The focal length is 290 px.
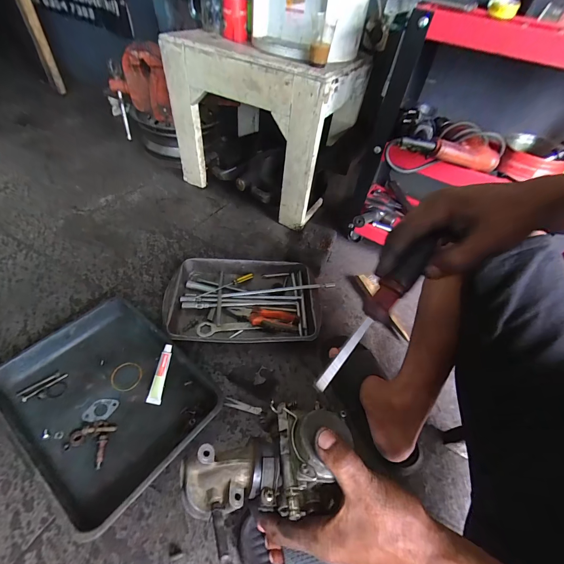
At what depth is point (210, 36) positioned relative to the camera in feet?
2.788

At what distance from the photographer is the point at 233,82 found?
0.773m

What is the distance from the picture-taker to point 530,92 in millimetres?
757

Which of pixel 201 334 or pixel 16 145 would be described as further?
pixel 16 145

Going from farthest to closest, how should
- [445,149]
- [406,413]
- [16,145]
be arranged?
[16,145]
[445,149]
[406,413]

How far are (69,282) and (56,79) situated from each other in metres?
1.642

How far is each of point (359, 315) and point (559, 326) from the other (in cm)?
40.2

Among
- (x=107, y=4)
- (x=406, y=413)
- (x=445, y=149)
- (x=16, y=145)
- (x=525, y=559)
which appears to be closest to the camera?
(x=525, y=559)

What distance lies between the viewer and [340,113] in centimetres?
91.3

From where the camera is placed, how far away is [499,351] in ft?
1.323

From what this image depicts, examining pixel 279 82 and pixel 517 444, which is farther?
pixel 279 82

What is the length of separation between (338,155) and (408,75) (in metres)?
0.280

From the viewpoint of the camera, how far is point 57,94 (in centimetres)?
157.7

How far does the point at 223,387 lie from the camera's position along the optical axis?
1.943 ft

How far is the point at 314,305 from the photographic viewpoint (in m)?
0.693

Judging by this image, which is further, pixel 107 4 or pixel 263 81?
pixel 107 4

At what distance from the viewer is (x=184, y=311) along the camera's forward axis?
2.255ft

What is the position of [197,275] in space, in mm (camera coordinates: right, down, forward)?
(-231, -18, 775)

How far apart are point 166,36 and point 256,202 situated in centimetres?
52.0

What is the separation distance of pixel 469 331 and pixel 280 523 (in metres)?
0.352

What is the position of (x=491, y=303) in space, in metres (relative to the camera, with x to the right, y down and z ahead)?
(0.301, 0.030, 0.410)

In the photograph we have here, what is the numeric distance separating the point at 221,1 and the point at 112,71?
0.496m

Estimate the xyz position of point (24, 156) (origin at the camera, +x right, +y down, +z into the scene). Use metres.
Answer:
(-1.046, -0.511, 1.161)
